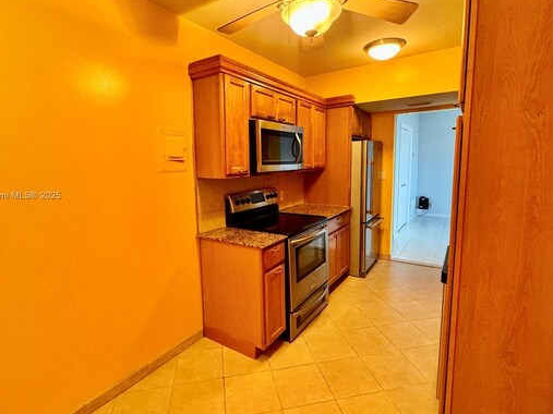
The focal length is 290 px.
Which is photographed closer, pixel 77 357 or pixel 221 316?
pixel 77 357

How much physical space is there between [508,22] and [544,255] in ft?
2.54

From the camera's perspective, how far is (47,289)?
60.3 inches

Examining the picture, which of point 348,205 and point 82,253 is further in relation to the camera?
point 348,205

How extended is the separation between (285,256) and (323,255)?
2.09 ft

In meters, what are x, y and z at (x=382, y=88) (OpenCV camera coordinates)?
(1.19, -1.34, 3.24)

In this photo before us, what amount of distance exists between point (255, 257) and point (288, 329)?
757mm

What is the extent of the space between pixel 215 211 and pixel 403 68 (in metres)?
2.51

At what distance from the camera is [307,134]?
10.5ft

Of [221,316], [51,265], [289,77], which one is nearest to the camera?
[51,265]

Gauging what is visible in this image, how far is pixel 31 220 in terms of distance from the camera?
144 cm

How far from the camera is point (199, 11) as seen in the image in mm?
2034

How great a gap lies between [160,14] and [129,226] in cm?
148

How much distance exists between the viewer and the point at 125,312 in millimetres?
1914

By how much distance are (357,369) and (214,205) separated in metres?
1.66

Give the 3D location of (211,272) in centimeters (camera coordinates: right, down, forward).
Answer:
(-53, 53, 237)

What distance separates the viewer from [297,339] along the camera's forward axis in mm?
2472

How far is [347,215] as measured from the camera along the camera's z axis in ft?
11.4

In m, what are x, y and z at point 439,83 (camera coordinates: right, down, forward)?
(1.65, -1.27, 2.95)

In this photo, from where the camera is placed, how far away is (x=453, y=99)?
10.9ft

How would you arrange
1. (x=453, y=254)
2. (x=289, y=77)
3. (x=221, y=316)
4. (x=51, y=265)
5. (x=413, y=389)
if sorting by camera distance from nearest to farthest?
(x=453, y=254) < (x=51, y=265) < (x=413, y=389) < (x=221, y=316) < (x=289, y=77)

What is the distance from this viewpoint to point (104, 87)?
5.51 ft
